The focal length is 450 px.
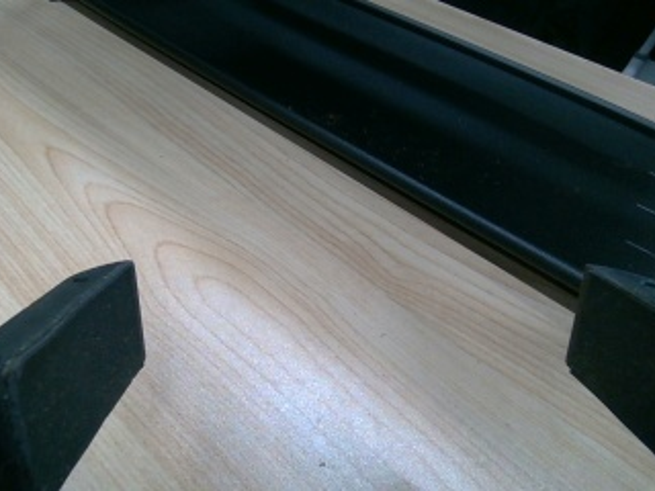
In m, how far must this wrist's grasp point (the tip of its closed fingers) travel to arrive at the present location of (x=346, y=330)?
0.08

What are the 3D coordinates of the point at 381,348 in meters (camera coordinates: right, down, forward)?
(0.022, 0.043, 0.185)

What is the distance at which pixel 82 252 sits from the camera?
0.628 feet

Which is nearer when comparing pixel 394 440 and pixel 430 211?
pixel 394 440

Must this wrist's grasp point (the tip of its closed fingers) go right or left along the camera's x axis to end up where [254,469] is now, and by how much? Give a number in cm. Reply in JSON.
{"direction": "left", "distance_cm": 2.9}

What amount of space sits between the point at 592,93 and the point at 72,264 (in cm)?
43.7

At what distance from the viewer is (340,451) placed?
0.499 ft

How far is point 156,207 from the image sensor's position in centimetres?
22.0

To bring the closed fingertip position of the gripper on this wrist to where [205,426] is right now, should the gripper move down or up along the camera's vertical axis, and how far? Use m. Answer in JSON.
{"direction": "down", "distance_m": 0.055}

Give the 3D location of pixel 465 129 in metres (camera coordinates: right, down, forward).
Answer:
(0.092, -0.077, 0.300)

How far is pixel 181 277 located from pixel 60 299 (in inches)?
4.76

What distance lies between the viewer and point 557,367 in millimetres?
193

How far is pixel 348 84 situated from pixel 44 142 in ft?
0.65

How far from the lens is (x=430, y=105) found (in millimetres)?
318

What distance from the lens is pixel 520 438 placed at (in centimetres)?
16.7

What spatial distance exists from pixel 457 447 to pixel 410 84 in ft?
0.86

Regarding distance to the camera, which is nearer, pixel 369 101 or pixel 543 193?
pixel 543 193

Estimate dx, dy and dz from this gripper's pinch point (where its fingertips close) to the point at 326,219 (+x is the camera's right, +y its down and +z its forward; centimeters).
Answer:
(-0.6, -2.0, 12.2)

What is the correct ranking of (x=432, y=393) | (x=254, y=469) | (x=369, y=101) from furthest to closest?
(x=369, y=101) → (x=432, y=393) → (x=254, y=469)

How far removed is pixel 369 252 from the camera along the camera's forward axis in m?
0.22

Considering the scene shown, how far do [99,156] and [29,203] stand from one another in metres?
0.05

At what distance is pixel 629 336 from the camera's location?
74 mm

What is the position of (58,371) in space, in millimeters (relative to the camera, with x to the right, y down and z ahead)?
(-41, 19, 66)

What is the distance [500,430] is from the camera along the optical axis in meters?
0.17

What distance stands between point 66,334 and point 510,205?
229 millimetres

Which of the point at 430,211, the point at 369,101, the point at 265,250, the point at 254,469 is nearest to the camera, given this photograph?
the point at 254,469
